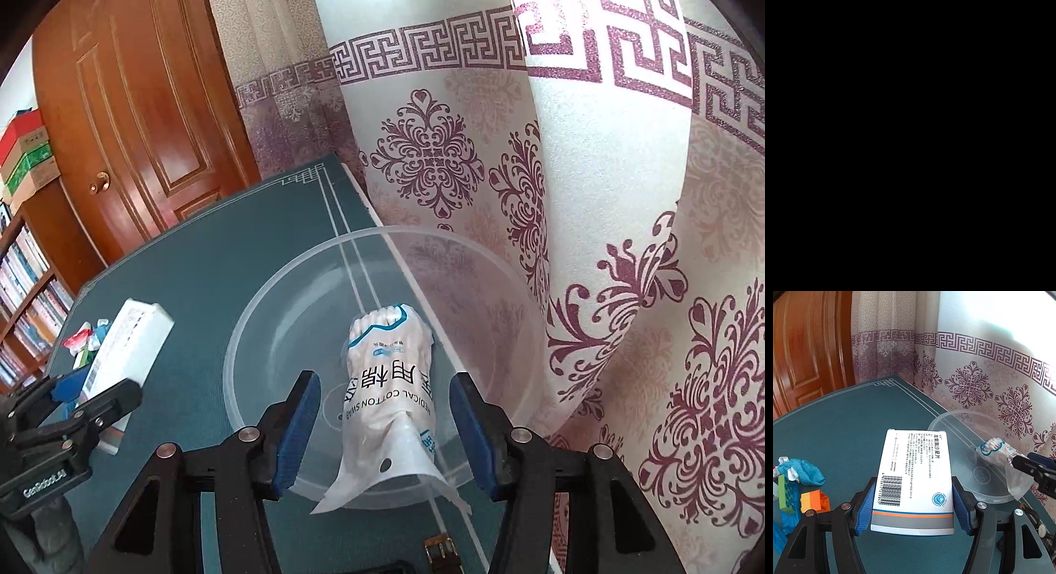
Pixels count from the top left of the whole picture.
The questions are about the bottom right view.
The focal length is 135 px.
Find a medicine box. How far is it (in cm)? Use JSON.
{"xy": [914, 476], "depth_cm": 10.7}
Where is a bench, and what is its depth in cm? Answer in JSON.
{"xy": [838, 426], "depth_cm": 29.2}
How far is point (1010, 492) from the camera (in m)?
0.152
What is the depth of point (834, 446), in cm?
24.9
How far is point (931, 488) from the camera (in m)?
0.101
